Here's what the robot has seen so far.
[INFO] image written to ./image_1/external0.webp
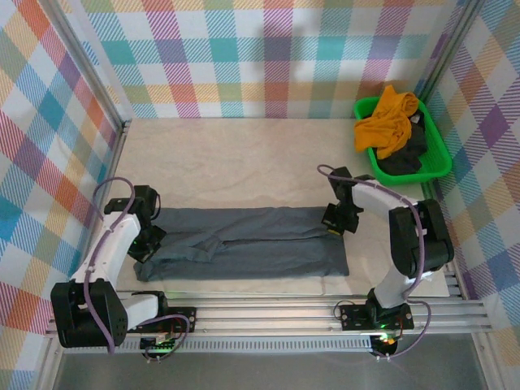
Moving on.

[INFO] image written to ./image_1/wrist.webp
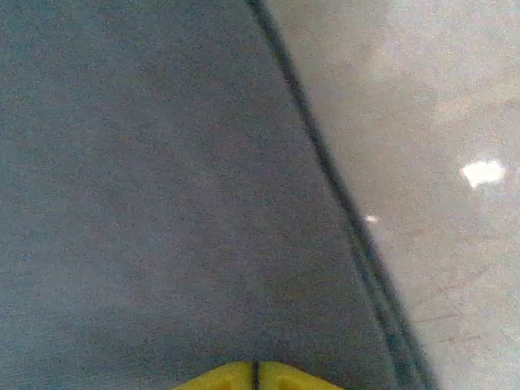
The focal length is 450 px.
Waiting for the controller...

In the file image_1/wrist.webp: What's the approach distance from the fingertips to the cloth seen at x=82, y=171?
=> 1.2 cm.
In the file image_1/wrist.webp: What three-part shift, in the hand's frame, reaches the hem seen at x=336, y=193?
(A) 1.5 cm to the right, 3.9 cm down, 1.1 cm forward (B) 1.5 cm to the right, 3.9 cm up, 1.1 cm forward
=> B
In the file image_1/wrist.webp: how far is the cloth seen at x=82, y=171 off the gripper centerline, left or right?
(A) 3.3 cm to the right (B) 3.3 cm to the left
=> B
